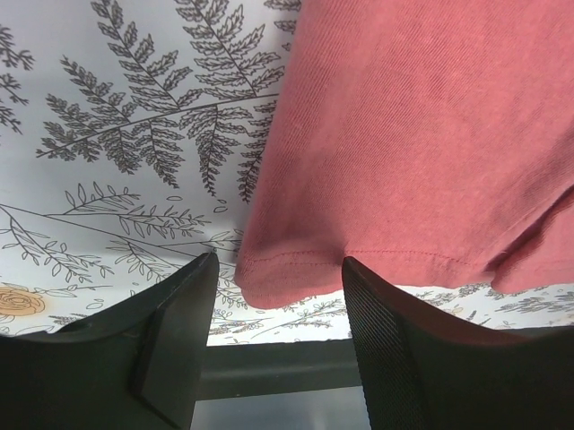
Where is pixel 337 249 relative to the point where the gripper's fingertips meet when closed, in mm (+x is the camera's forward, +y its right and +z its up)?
(2, 26, 5)

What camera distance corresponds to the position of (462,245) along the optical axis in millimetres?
160

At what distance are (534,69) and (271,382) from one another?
287 mm

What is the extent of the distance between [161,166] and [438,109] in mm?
87

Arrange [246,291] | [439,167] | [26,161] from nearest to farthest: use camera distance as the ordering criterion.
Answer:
[26,161] → [439,167] → [246,291]

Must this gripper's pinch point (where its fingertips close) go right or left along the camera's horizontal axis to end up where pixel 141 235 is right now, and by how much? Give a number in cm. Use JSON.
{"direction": "left", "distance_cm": 5.2}

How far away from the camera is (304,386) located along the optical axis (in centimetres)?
32.9

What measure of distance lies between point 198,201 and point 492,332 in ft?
0.310

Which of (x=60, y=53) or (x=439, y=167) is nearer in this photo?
(x=60, y=53)

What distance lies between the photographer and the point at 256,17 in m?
0.082

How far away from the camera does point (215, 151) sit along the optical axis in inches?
4.31

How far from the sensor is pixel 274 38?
0.282ft

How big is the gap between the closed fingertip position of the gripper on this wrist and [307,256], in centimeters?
1.3

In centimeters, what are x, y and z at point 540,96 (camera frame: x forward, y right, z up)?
(10.6, 7.9, 3.7)

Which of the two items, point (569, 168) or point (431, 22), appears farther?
point (569, 168)

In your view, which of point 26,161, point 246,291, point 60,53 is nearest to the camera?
point 60,53

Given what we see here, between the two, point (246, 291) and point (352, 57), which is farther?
point (246, 291)

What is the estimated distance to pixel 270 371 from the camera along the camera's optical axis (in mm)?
280

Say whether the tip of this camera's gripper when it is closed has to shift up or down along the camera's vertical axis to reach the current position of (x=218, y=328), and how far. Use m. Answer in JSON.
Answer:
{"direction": "down", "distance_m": 0.047}

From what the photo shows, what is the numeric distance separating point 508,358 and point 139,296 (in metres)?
0.085

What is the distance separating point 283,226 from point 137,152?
0.057 meters

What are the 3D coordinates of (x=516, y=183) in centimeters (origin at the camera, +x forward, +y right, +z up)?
(13.3, 9.0, 1.3)

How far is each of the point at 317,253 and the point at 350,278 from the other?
1.15 inches

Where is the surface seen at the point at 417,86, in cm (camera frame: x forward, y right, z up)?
(9.8, 3.9, 3.7)

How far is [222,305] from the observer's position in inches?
7.33

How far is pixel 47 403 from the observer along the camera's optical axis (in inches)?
1.87

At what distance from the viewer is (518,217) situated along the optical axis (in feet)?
0.472
